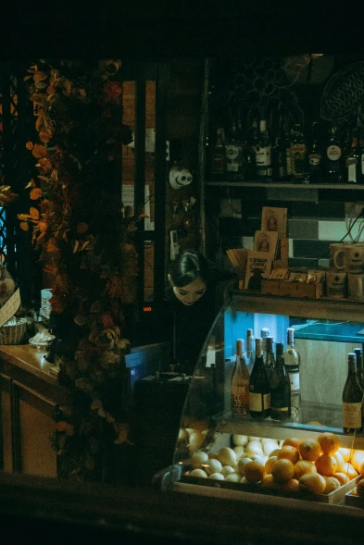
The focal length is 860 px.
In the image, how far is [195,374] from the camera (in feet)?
11.7

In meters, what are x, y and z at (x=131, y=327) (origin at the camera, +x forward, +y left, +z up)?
(4.86, 0.29, -0.31)

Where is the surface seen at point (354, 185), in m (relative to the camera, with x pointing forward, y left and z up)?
(5.13, -1.02, 0.52)

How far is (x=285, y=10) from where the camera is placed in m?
1.69

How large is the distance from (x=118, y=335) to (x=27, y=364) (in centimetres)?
72

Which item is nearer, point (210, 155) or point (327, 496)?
point (327, 496)

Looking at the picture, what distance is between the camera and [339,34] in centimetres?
167

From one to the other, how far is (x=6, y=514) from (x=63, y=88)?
288 centimetres

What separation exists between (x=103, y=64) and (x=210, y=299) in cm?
174

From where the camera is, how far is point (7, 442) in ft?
17.2

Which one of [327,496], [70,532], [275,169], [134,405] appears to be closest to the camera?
[70,532]

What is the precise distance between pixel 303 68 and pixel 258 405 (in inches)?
112

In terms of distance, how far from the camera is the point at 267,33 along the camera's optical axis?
5.64 feet

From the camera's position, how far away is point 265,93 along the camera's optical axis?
233 inches

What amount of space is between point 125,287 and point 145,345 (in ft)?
1.26

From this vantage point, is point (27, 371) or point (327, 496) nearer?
point (327, 496)

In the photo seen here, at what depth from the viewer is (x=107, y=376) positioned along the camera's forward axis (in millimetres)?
4428

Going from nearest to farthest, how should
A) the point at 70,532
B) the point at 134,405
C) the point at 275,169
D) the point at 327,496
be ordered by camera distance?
1. the point at 70,532
2. the point at 327,496
3. the point at 134,405
4. the point at 275,169

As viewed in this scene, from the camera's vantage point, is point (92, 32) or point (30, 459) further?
point (30, 459)

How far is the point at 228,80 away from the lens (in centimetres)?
606

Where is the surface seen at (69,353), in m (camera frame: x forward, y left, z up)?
(4.46, 0.58, -0.42)

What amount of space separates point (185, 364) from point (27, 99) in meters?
2.33

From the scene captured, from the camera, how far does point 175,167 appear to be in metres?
5.93
